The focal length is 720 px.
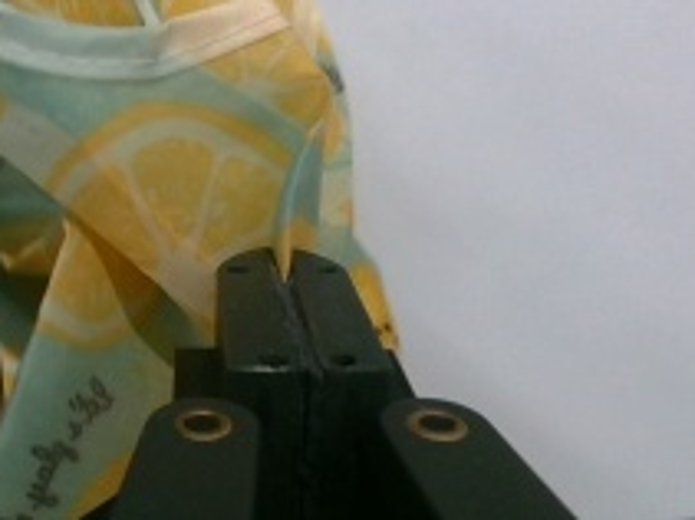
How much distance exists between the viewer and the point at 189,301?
3.78 inches

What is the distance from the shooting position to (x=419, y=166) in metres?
0.192

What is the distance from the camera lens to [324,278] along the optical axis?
9.7 cm

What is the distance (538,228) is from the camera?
0.197m

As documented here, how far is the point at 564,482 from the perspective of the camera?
6.56 inches

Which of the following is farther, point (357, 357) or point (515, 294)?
point (515, 294)

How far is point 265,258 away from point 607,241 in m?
0.130

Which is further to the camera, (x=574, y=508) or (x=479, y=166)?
(x=479, y=166)

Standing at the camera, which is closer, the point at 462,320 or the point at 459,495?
the point at 459,495

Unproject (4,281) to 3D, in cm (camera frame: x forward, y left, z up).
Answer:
(11.6, 5.9, -0.4)

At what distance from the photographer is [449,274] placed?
180mm

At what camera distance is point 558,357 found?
0.181m

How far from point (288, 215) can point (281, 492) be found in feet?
0.133

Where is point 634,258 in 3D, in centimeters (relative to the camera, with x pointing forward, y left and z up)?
(20.4, -7.3, 0.0)

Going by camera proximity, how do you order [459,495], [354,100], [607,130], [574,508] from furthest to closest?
[607,130] → [354,100] → [574,508] → [459,495]

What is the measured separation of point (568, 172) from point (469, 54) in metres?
0.044

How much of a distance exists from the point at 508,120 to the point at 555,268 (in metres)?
0.046

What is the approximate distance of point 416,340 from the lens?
169 mm

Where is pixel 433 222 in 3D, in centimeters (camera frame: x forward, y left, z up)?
(18.5, -2.0, 0.9)

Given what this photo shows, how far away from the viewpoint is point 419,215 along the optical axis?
0.185 metres

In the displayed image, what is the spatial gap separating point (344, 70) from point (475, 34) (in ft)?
0.162

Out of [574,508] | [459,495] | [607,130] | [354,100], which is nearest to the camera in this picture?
[459,495]

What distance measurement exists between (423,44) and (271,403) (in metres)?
0.161
